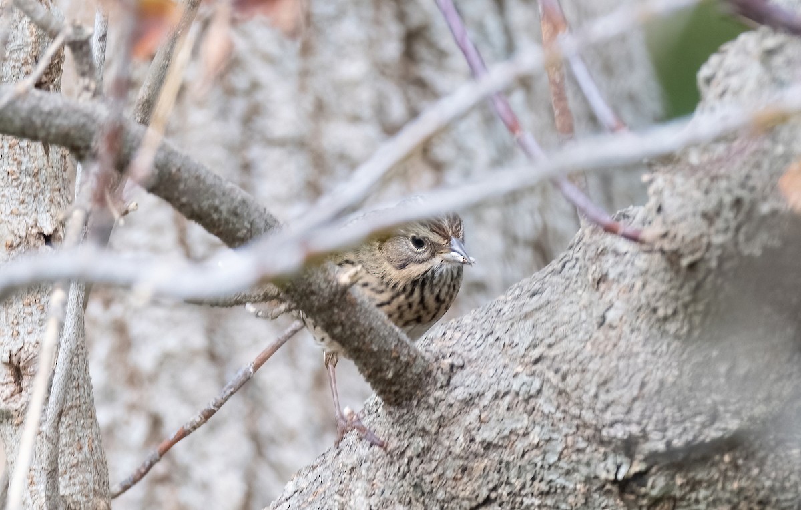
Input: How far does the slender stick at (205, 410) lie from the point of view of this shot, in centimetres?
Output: about 46.7 cm
